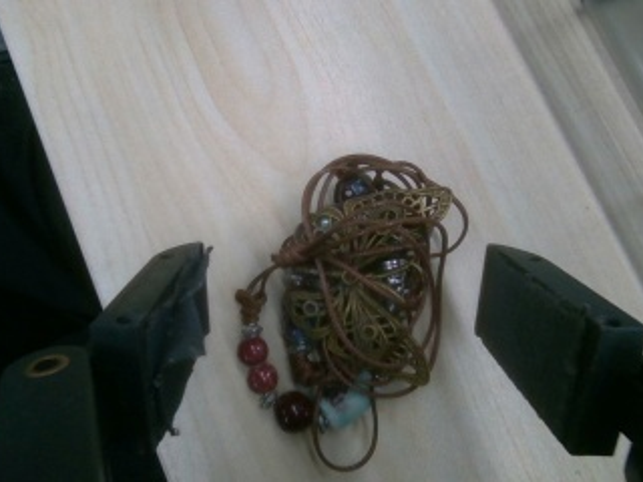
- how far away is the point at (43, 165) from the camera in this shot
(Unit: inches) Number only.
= 8.6
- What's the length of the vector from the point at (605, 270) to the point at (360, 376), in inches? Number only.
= 3.0
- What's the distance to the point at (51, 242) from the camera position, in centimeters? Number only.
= 20.9
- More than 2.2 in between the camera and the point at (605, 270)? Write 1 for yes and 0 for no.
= 1
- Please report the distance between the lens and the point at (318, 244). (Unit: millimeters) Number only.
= 104
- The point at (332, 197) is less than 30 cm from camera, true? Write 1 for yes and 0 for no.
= 1
